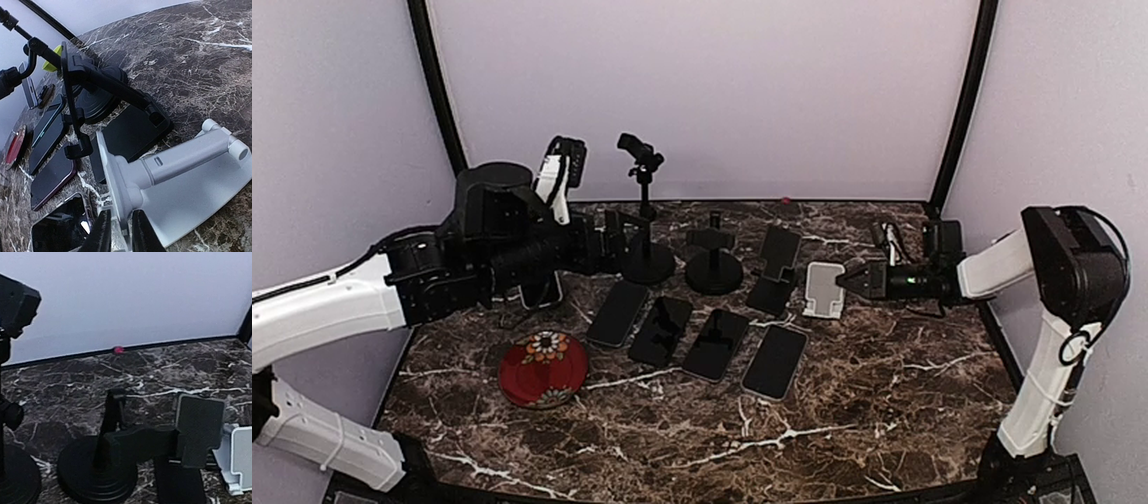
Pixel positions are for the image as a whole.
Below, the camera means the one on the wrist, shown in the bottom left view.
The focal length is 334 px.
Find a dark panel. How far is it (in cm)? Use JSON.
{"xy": [199, 425], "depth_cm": 42.7}
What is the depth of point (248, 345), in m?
0.92
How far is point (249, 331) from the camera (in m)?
0.89
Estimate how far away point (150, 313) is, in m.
0.69
